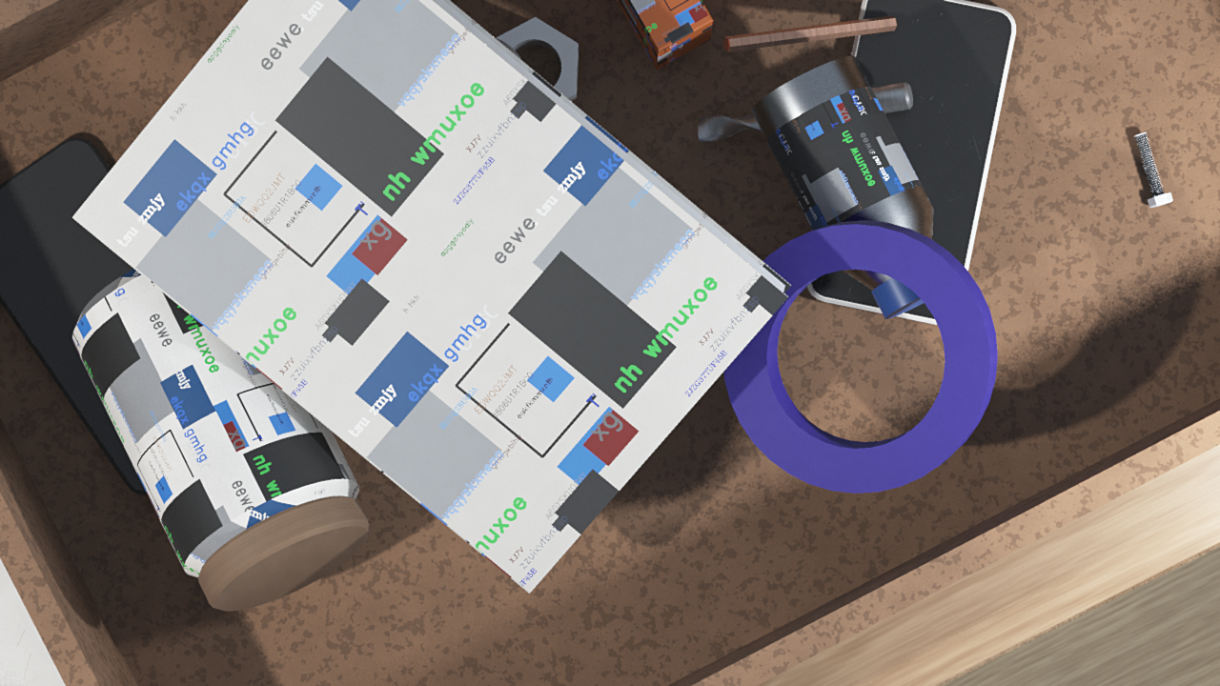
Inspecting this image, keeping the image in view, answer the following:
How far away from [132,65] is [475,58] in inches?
8.50

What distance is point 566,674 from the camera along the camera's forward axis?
1.852 m

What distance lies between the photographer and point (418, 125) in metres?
1.725

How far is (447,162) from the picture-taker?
5.669 feet

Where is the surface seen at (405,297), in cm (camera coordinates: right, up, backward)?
(-8.5, 1.9, -174.3)

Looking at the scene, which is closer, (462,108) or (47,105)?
(462,108)

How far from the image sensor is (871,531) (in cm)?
185.4

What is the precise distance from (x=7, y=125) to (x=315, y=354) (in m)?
0.209

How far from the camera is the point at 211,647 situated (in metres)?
1.853

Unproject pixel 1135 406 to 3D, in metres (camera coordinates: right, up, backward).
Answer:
(0.233, -0.028, -1.856)

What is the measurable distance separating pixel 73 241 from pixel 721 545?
0.317 metres

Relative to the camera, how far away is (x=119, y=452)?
1.848m

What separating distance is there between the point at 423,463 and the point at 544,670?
0.462 ft

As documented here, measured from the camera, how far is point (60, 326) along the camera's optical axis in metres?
1.851

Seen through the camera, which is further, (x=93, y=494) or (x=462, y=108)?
(x=93, y=494)

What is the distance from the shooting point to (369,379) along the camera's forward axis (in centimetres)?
175.3
